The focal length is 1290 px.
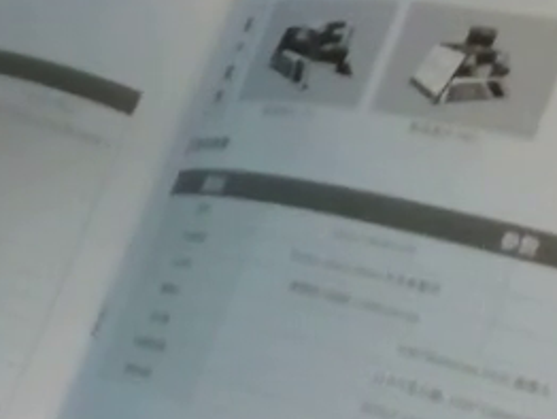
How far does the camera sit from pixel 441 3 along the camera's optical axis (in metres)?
0.35

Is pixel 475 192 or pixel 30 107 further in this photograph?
pixel 30 107

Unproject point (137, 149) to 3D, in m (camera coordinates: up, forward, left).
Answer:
(0.018, 0.395, 0.043)

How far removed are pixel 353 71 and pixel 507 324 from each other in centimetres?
8.9

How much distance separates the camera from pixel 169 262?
0.36m

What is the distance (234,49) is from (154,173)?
44 millimetres

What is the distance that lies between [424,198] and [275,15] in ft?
0.30

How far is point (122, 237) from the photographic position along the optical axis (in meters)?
0.39

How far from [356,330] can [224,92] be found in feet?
0.34

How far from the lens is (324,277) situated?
12.82 inches

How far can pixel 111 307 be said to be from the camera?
377 mm

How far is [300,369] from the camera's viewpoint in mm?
317

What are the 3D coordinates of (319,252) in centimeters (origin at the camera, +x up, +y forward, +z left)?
(-1.1, 33.0, -1.1)

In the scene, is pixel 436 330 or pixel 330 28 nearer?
pixel 436 330

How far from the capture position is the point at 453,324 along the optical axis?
11.95 inches

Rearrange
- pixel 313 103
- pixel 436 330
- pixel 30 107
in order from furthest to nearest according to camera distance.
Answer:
pixel 30 107
pixel 313 103
pixel 436 330

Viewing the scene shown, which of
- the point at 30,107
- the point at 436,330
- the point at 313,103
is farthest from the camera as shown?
the point at 30,107

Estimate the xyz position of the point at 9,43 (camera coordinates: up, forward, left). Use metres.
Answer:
(0.053, 0.424, 0.087)

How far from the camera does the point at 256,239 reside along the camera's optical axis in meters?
0.34

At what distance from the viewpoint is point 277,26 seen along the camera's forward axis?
0.38 m

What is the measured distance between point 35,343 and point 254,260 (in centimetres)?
7.9

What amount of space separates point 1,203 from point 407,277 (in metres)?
0.14
